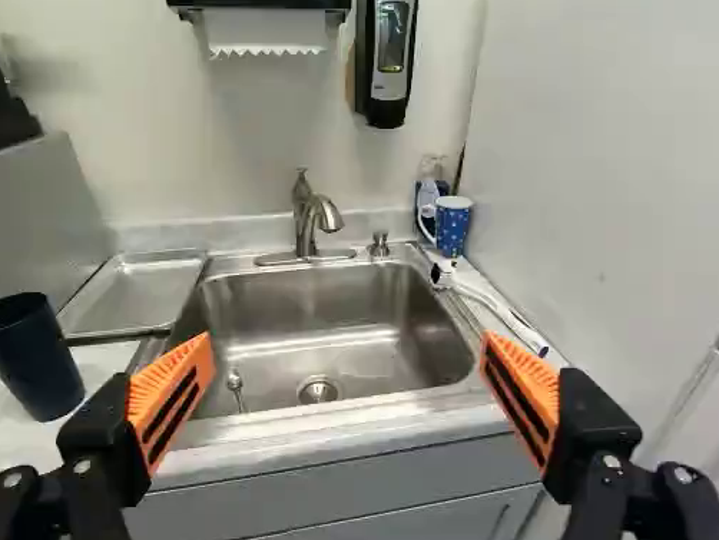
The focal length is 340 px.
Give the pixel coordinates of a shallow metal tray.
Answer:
[138,294]

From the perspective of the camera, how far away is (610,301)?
459 mm

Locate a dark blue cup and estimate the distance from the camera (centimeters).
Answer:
(27, 357), 37.6 centimeters

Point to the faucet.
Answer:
(314, 214)

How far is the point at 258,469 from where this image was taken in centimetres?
41.2

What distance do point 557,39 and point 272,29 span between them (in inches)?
17.07

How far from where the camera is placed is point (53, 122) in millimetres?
656

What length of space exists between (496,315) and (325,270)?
0.371 m

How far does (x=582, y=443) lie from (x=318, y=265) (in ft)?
2.272

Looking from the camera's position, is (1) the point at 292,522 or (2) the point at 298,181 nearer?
(1) the point at 292,522

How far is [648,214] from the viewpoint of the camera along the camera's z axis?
0.398m

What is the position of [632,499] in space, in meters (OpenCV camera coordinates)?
(0.080, 0.067, 0.100)

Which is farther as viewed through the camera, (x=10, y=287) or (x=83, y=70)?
(x=83, y=70)

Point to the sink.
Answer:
(318, 328)

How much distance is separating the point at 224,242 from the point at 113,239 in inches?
10.03

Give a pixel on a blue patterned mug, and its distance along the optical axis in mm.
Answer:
(453, 225), 771 mm

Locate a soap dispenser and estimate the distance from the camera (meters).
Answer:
(387, 45), 0.633 meters

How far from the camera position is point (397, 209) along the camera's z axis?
88.6 cm

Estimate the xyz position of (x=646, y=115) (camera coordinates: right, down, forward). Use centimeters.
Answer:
(32.7, -17.6, 38.9)

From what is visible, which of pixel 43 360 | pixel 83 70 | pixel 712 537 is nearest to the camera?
pixel 712 537

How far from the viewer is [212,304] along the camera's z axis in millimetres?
735

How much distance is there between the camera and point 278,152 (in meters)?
0.783

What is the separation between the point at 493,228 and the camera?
2.344 ft
